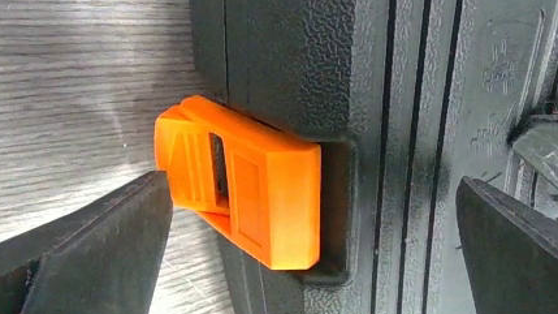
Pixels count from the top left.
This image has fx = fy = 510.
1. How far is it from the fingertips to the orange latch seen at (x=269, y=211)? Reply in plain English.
Close to 3.0 centimeters.
